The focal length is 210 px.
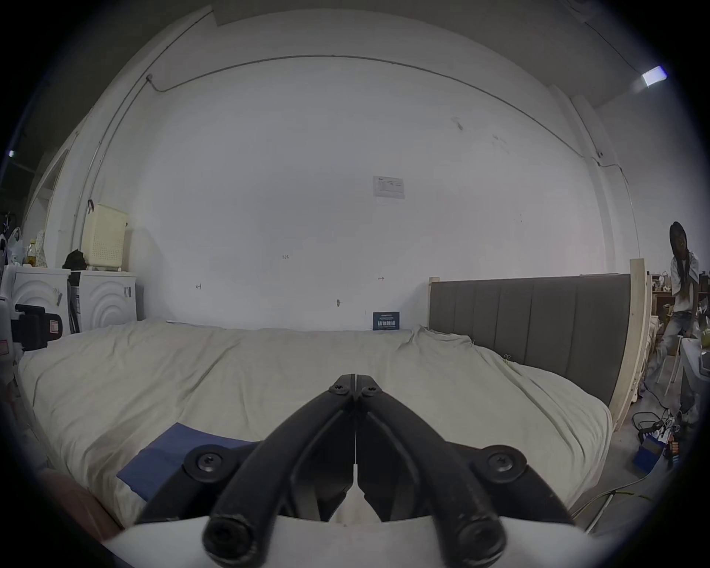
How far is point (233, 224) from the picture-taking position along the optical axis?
4.000 feet

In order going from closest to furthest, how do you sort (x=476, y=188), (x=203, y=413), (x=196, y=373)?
1. (x=203, y=413)
2. (x=196, y=373)
3. (x=476, y=188)

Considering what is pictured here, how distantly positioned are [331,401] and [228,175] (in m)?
1.67

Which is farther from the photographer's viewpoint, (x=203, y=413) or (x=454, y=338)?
(x=454, y=338)

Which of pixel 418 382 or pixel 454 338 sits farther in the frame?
pixel 454 338

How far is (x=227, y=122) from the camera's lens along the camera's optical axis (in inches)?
47.05

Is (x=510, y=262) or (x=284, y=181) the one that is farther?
(x=510, y=262)

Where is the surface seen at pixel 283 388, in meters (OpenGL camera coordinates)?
(-0.188, -0.275, -0.491)

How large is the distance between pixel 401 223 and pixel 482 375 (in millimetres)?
1082

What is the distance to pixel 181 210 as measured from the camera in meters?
1.16

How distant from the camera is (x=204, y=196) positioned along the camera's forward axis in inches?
46.80

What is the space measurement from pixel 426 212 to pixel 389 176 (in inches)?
14.40

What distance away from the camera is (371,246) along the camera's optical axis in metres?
1.32

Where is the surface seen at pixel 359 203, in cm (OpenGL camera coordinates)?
(3.1, 53.4, -131.8)

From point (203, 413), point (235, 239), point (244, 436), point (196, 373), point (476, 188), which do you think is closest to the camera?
point (244, 436)

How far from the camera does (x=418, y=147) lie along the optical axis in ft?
4.51

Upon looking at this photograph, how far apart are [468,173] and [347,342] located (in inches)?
63.50

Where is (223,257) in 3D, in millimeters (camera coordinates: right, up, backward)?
(-865, 175, -1211)

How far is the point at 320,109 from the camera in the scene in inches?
50.65

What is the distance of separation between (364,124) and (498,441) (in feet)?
6.17

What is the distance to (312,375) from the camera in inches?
23.20

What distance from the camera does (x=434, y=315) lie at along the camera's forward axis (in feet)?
3.87

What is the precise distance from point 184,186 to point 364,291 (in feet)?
5.30
